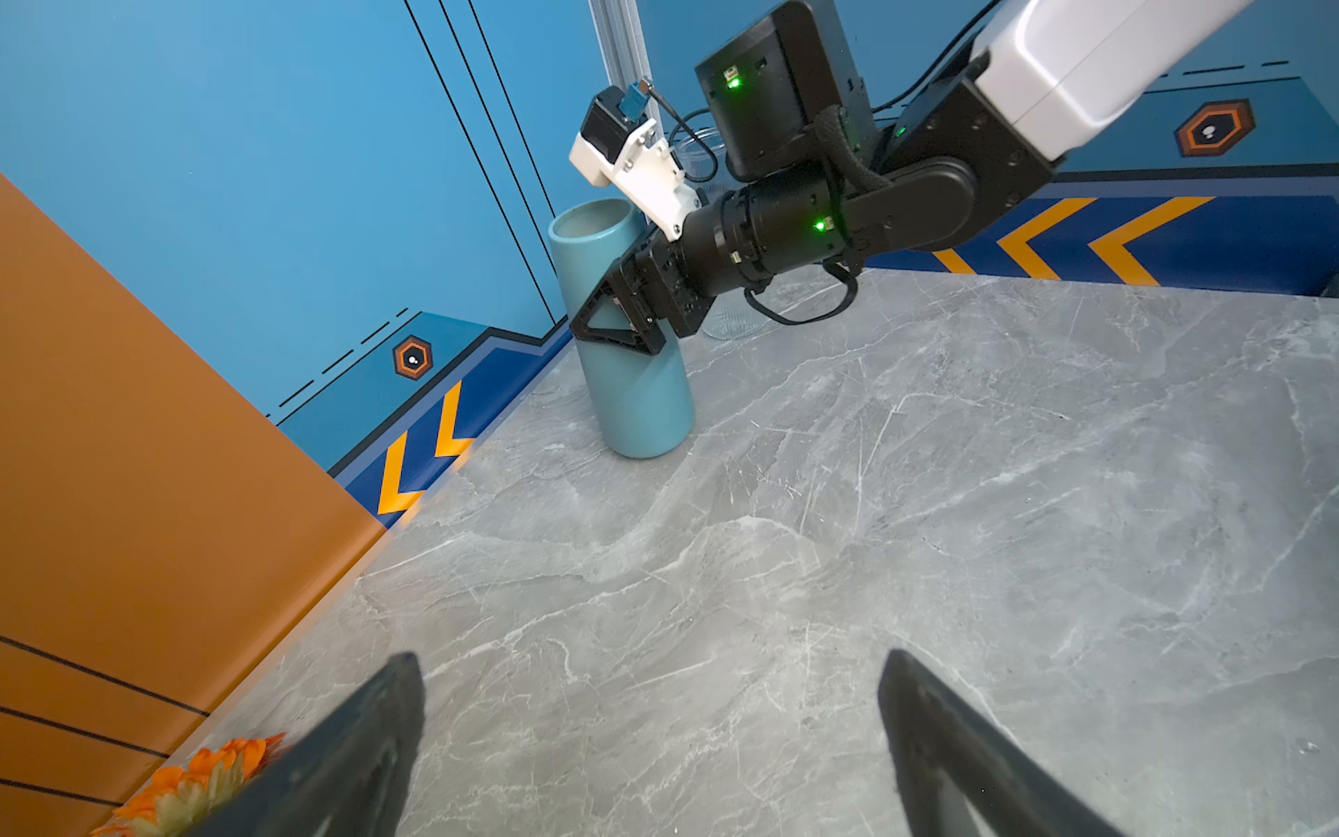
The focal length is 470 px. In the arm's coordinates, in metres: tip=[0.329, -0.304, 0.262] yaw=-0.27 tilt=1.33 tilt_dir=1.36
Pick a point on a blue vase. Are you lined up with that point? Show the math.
Blue vase: at (637, 392)
Spot straight below the gripper: below the image
Error right in the image ~ -0.052 m
Error up in the image ~ 0.290 m
Image right, in the arm's axes = (cos(yaw), sin(yaw)) = (cos(-0.27), sin(-0.27)) = (0.964, -0.267)
Image up, in the arm's axes = (-sin(yaw), cos(yaw)) = (0.267, 0.964)
Move = error right * image right + error up * image up = -0.052 * (0.964, -0.267) + 0.290 * (0.267, 0.964) = (0.027, 0.293) m
Target = tip + move = (0.329, -0.304) + (0.027, 0.293) = (0.356, -0.011) m
Length of the move = sqrt(0.027**2 + 0.293**2) = 0.294 m
Lined up (within 0.02 m)? 0.294 >= 0.02, so no
